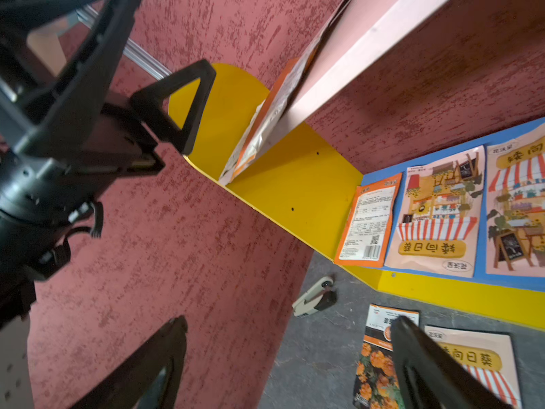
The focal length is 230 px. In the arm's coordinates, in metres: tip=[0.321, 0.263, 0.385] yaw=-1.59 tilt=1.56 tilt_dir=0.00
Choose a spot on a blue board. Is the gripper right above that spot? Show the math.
Blue board: pixel (537, 284)
Spot straight below the gripper: below the picture
Offset right in the picture ≈ 0.084 m
Offset up in the picture ≈ 0.094 m
Picture right, in the arm's axes = (cos(yaw), sin(yaw)) = (cos(-1.59), sin(-1.59)) = (-0.019, -1.000)
Picture up, in the arm's axes = (-sin(yaw), cos(yaw)) = (1.000, -0.019)
Move = offset right * picture right + offset up * picture up = 0.084 * (-0.019, -1.000) + 0.094 * (1.000, -0.019) = (0.092, -0.086) m
Target = tip + move = (0.321, 0.263) + (0.092, -0.086) = (0.413, 0.177) m
Distance to move = sqrt(0.092^2 + (-0.086)^2) = 0.126 m
Lined up (within 0.02 m)? 0.126 >= 0.02, so no
